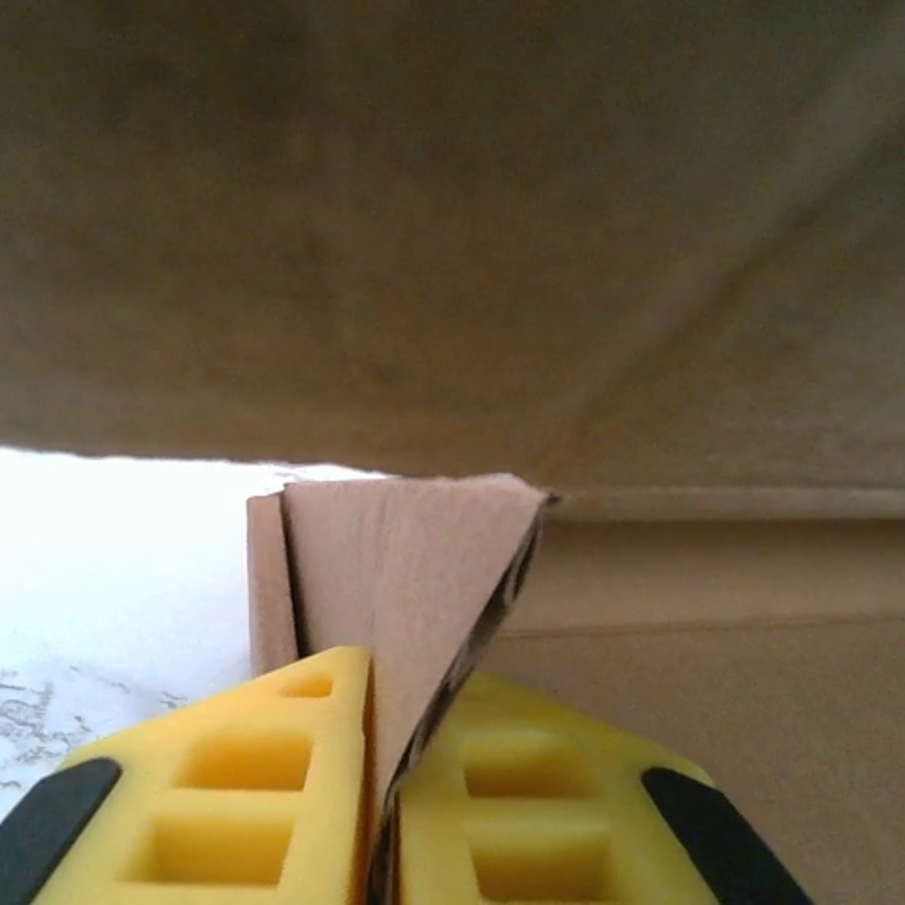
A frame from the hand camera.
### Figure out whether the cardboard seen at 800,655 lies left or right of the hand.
Right.

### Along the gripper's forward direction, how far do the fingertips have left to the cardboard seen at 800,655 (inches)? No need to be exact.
Approx. 4in.

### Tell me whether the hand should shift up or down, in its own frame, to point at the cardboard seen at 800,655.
Down.

